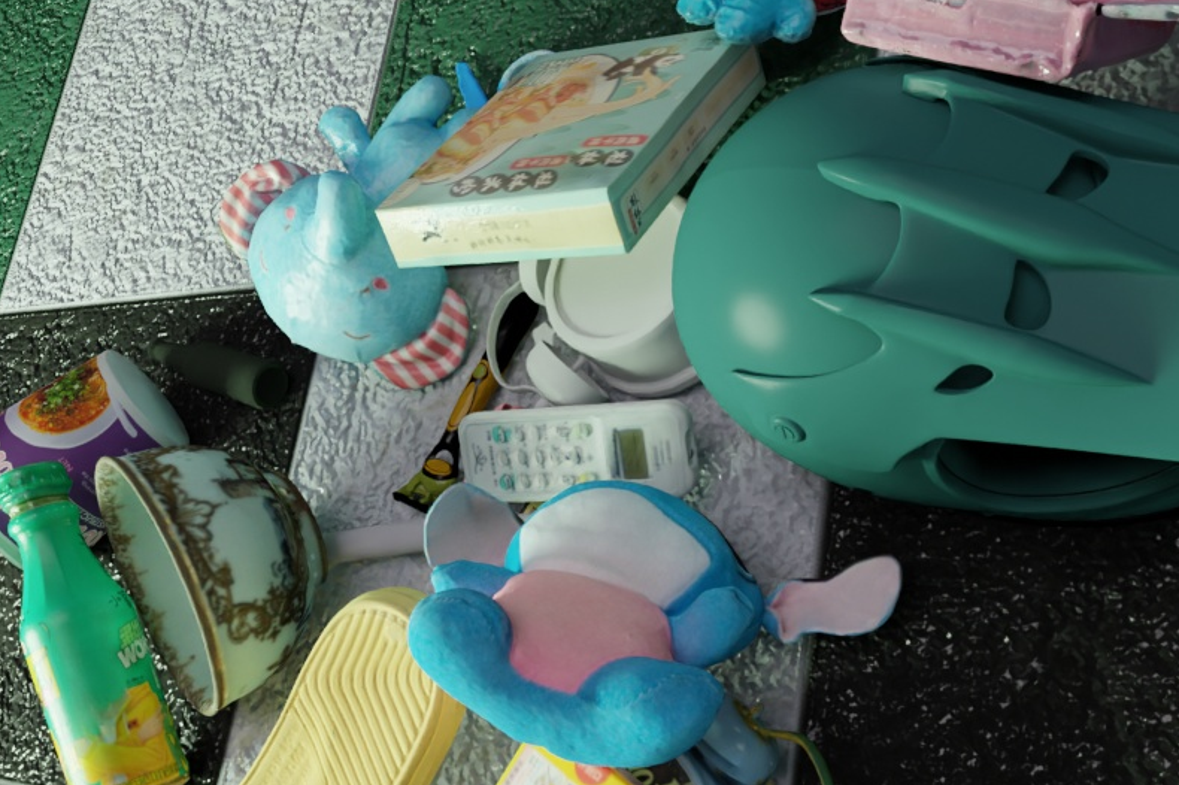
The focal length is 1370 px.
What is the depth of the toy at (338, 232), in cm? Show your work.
Edge pixels: (422, 78), (420, 389)
Physical span parallel to the image plane ≈ 18.5 cm
Apparent span = √((422 - 420)² + (389 - 78)²) = 311 px
Distance from the camera = focal length · physical span / apparent span = 1370 · 18.5 / 311 = 81.5 cm
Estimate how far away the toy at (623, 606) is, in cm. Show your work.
Edge pixels: (409, 647), (899, 566)
Physical span parallel to the image plane ≈ 22.2 cm
Apparent span = √((899 - 409)² + (647 - 566)²) = 497 px
Distance from the camera = focal length · physical span / apparent span = 1370 · 22.2 / 497 = 61.2 cm
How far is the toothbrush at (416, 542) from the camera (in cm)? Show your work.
Edge pixels: (326, 543), (510, 539)
Physical span parallel to the image plane ≈ 10.2 cm
Apparent span = √((510 - 326)² + (543 - 539)²) = 184 px
Distance from the camera = focal length · physical span / apparent span = 1370 · 10.2 / 184 = 75.9 cm
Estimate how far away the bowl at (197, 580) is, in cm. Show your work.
Edge pixels: (107, 456), (226, 707)
Physical span parallel to the image plane ≈ 16.0 cm
Apparent span = √((226 - 107)² + (707 - 456)²) = 278 px
Distance from the camera = focal length · physical span / apparent span = 1370 · 16.0 / 278 = 78.8 cm
